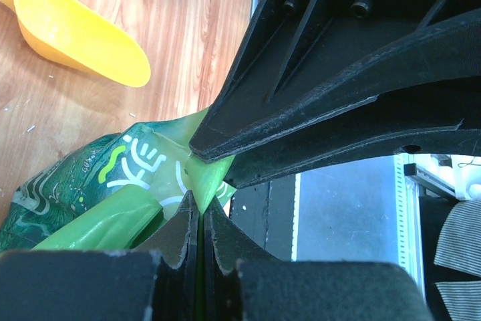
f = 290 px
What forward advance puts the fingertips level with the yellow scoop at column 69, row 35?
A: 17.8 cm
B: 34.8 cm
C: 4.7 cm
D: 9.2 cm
A
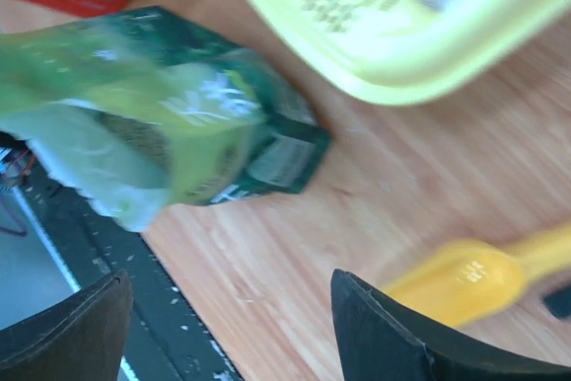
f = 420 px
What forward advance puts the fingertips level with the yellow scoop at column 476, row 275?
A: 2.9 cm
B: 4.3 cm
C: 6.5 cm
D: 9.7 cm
D
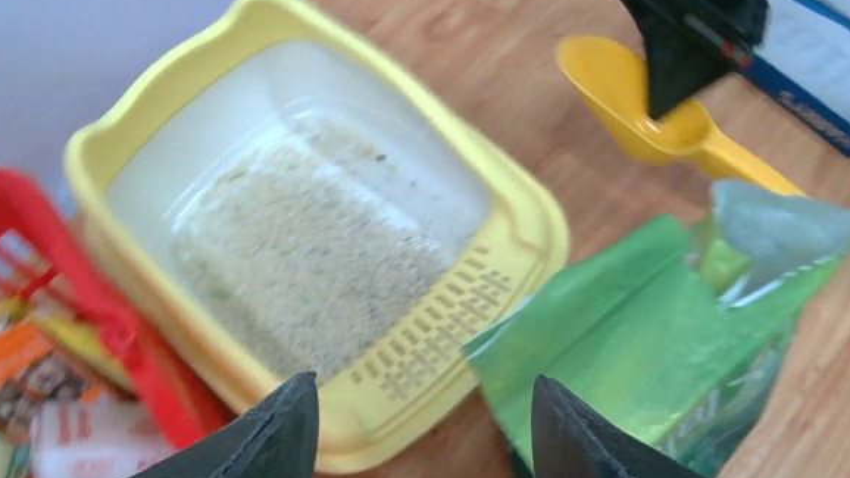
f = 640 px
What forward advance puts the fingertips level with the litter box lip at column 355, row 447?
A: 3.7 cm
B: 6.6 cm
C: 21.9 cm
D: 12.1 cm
D
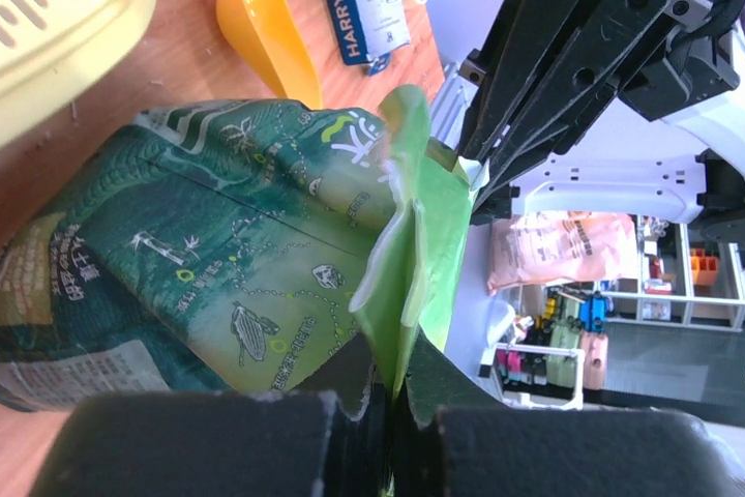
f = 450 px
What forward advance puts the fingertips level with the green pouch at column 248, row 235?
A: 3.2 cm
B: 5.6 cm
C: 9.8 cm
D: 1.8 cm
A
